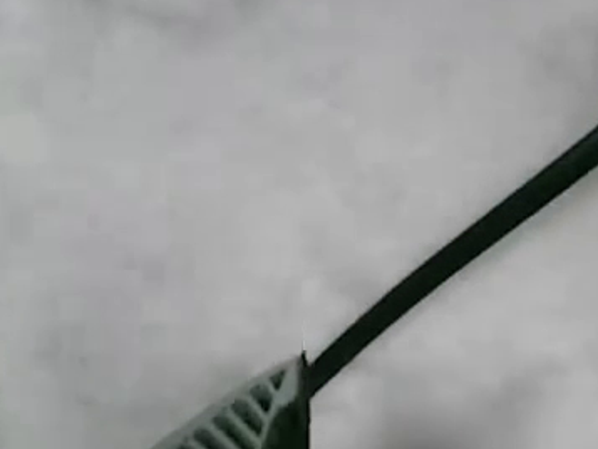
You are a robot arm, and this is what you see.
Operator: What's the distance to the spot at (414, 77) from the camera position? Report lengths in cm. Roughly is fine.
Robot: approximately 12 cm
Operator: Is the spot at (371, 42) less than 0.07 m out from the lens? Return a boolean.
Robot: false
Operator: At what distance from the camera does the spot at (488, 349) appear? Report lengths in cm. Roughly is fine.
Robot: approximately 14 cm
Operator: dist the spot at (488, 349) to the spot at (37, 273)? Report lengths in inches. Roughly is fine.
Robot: approximately 3 in
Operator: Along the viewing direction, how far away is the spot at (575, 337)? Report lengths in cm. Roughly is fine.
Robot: approximately 14 cm
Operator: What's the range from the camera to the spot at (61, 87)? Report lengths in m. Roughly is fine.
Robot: approximately 0.12 m
